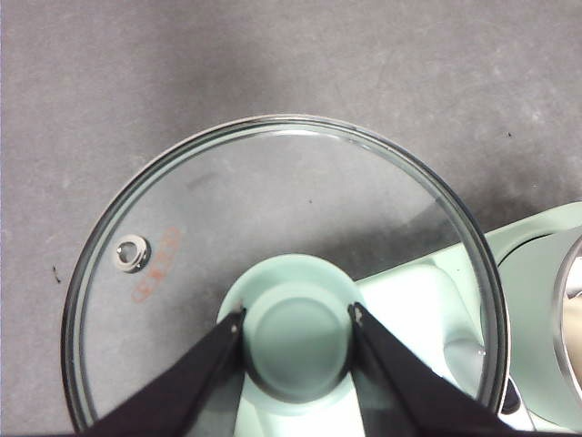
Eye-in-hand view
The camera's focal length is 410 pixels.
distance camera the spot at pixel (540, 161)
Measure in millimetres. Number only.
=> 429
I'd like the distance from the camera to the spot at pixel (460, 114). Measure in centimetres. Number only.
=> 43.1
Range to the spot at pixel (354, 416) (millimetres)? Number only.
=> 233
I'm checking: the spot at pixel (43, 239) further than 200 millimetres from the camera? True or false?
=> True
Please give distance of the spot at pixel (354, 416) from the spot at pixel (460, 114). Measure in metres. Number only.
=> 0.327
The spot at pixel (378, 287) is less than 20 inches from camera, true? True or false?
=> True
